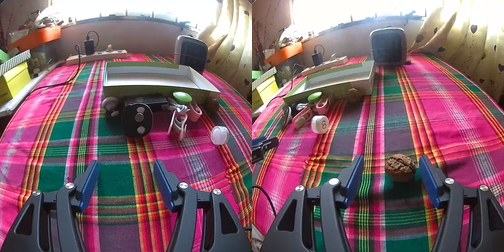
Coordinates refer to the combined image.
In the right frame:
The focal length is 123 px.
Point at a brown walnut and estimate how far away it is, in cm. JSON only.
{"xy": [400, 168], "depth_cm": 10.6}
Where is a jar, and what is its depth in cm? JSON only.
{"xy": [319, 124], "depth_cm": 15.4}
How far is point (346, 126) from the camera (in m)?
0.180
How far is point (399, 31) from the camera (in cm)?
28.5
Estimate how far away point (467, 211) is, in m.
0.079
